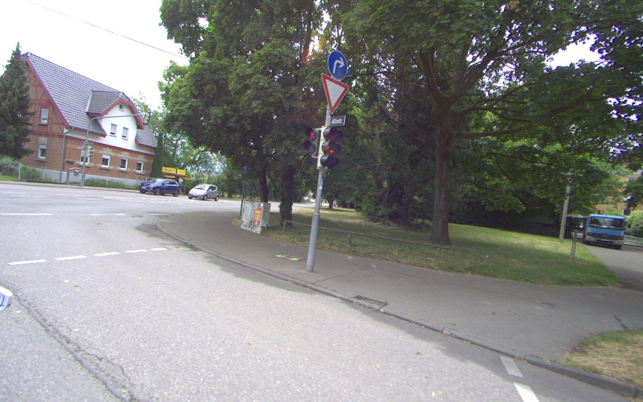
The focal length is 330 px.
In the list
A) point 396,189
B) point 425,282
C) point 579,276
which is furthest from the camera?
point 396,189

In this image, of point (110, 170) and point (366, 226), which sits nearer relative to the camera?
point (366, 226)

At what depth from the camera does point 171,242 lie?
9077 mm

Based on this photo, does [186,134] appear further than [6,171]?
No

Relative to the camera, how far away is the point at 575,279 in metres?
9.25

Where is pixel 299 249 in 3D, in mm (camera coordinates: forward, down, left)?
(9794, 1130, 688)

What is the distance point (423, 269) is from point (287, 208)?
6.48m

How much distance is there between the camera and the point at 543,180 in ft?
49.6

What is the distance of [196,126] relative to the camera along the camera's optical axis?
12126 millimetres

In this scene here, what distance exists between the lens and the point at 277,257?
27.6 feet

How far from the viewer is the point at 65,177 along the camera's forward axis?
28.2m

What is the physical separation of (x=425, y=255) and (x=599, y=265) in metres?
8.00

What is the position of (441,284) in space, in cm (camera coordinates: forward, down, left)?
(734, 160, -263)

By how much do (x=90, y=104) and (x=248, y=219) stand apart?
2909 cm

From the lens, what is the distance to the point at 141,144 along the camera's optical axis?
35.1 m

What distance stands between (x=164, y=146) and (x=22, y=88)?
54.6 feet

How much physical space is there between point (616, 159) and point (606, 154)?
0.66 meters

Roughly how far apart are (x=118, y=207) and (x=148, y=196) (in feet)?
40.2

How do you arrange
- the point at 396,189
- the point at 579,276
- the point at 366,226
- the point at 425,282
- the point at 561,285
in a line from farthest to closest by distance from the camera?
the point at 396,189
the point at 366,226
the point at 579,276
the point at 561,285
the point at 425,282

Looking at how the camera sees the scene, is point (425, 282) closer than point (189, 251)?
Yes

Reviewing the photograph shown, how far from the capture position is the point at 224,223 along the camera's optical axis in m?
14.1

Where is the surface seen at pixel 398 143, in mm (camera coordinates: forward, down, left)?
(11138, -2167, -2537)

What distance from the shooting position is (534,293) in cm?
722
